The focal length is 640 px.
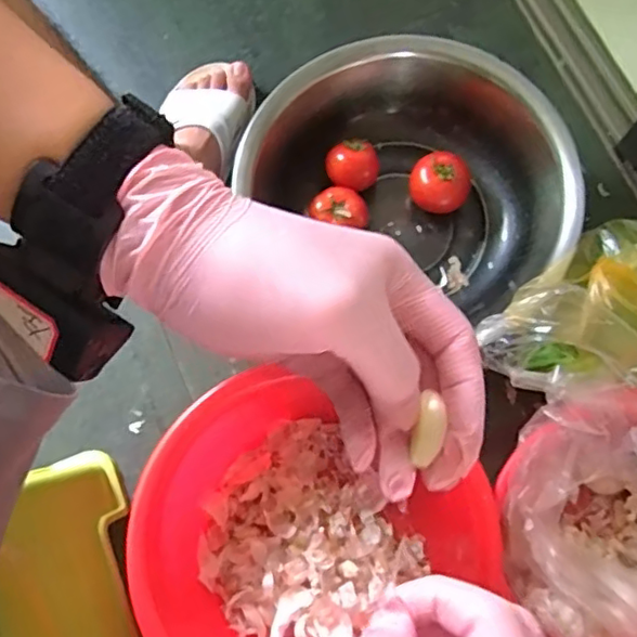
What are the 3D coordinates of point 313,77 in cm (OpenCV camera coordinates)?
(-0.6, -28.1, 74.5)

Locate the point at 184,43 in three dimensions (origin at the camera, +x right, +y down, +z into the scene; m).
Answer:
(-0.182, -0.374, 0.870)

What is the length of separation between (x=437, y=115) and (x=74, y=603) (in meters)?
0.66

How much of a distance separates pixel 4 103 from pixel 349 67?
1.939ft

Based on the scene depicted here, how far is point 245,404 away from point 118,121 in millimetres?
455

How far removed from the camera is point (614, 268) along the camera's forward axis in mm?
620

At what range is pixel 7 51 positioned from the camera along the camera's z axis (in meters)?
0.21

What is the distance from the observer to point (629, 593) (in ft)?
2.08

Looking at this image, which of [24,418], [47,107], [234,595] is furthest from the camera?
[234,595]

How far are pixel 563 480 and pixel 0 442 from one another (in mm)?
485

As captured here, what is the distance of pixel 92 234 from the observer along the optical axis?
230mm

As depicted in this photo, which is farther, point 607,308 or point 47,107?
point 607,308

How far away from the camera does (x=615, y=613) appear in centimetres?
63.1

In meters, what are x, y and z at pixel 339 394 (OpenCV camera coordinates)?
(0.009, 0.034, 0.283)

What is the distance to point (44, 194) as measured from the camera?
22.3cm

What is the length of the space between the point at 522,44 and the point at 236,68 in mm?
391

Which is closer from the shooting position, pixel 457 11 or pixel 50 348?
pixel 50 348

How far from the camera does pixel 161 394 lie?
2.503 ft

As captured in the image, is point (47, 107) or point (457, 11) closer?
point (47, 107)

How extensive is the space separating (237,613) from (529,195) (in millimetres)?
570

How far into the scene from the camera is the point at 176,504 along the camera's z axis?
66.6cm

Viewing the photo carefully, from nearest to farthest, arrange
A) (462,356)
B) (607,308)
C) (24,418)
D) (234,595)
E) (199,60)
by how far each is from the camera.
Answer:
(462,356), (24,418), (607,308), (234,595), (199,60)

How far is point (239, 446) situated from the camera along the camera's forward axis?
2.367 ft
